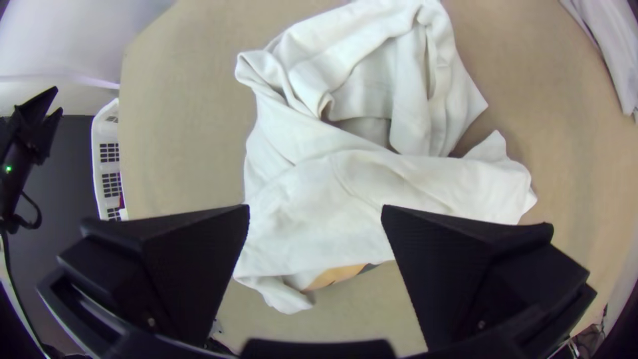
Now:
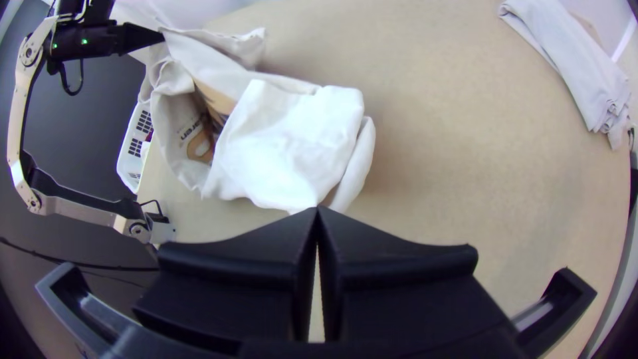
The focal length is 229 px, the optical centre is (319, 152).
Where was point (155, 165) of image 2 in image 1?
hidden
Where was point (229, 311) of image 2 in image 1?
on the gripper
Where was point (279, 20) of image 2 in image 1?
[220, 19]
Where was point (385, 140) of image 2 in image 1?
hidden
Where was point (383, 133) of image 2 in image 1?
hidden
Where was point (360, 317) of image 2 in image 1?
on the gripper
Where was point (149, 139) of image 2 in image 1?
[123, 203]
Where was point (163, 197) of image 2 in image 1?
hidden
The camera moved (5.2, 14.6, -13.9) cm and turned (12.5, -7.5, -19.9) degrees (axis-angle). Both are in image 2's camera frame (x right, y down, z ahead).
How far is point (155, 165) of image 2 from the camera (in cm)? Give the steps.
In image 1: hidden, so can't triangulate
Estimated depth ≈ 56.3 cm
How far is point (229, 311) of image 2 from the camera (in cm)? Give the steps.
In image 1: it moves with the camera, so can't triangulate
Estimated depth ≈ 3.1 cm
